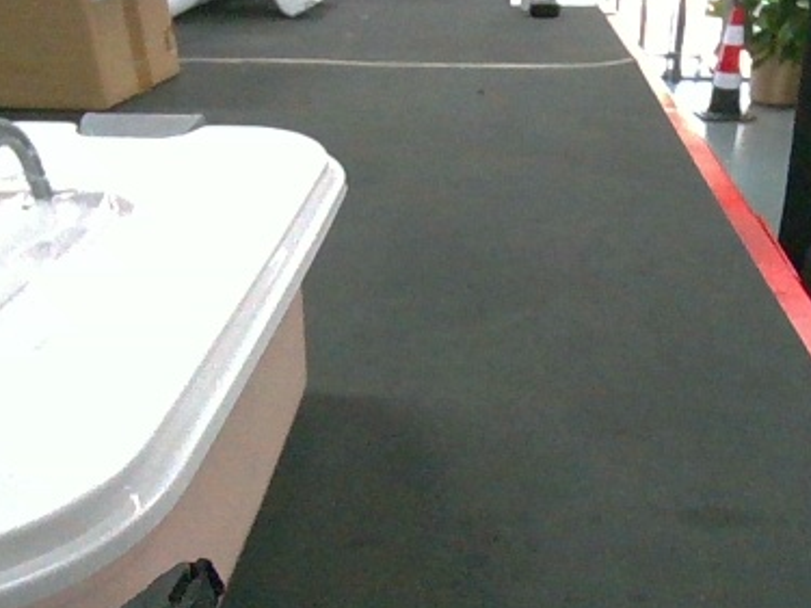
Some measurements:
Operator question: is the box @ column 16, row 440 to the gripper's left in this view?
[a] Yes [b] No
=> a
The box @ column 16, row 440 — how far ahead of the fingertips along the approach axis?
[a] 2.3 cm [b] 4.0 cm [c] 12.6 cm [d] 7.1 cm
=> c
